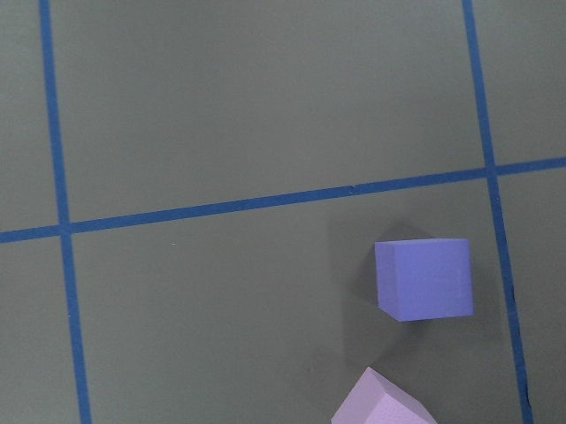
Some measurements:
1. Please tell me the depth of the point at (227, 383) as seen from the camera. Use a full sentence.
Relative to the camera, the point at (227, 383) sits at a depth of 0.359 meters.
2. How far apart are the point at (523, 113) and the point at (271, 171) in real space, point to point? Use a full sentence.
The segment joining the point at (523, 113) and the point at (271, 171) has a length of 0.239 meters.
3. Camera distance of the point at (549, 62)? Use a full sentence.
Relative to the camera, the point at (549, 62) sits at a depth of 0.379 meters.
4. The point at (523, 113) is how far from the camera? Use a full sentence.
From where the picture was taken, the point at (523, 113) is about 0.376 meters away.
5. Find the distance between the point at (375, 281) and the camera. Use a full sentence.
From where the picture was taken, the point at (375, 281) is about 0.366 meters away.
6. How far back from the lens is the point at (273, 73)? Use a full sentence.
In this image, the depth of the point at (273, 73) is roughly 0.373 meters.
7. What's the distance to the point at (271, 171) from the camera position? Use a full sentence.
The picture puts the point at (271, 171) at a depth of 0.369 meters.
